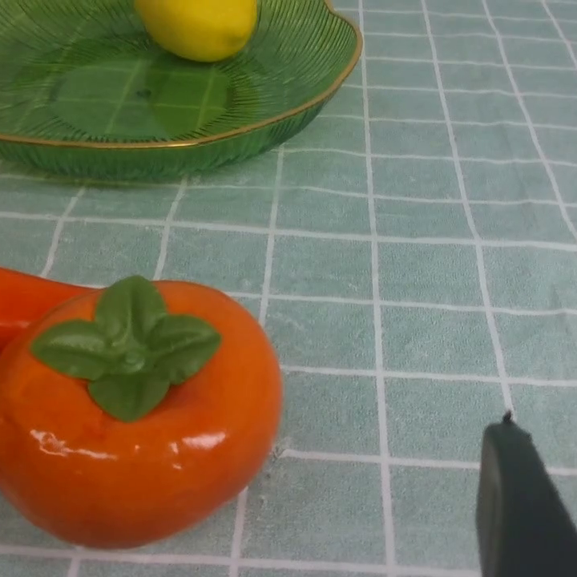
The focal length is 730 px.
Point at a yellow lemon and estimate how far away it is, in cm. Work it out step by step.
Position in the image: (202, 29)
Edge pixels: (147, 31), (253, 31)
Span in pixels = 253 - 147 = 106 px
Real span ≈ 6.5 cm
Depth = focal length × real span / span in pixels = 730 × 6.5 / 106 = 44.8 cm
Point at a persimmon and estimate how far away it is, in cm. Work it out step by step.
Position in the image: (131, 409)
Edge pixels: (4, 497), (260, 326)
Span in pixels = √((260 - 4)² + (497 - 326)²) = 308 px
Real span ≈ 8.8 cm
Depth = focal length × real span / span in pixels = 730 × 8.8 / 308 = 20.9 cm
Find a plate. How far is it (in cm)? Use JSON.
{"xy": [42, 77], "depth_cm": 43.8}
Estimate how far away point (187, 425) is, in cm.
19.7
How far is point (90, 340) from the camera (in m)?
0.207
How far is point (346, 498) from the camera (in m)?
0.244
